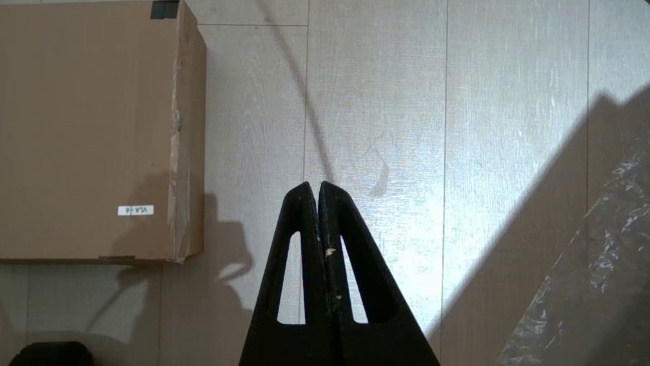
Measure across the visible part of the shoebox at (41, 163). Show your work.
Physical size ~ 30.7 cm
Edges: (41, 263), (42, 5)
Size in pixels = sqrt((42 - 41)**2 + (263 - 5)**2) = 258 px
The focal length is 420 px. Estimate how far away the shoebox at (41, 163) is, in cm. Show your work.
Distance = focal length * physical size / size in pixels = 420 * 30.7 / 258 = 50.0 cm
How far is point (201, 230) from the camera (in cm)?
58.8
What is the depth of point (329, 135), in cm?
60.3
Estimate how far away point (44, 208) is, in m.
0.467
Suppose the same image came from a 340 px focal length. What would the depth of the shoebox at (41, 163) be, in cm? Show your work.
Distance = focal length * physical size / size in pixels = 340 * 30.7 / 258 = 40.5 cm
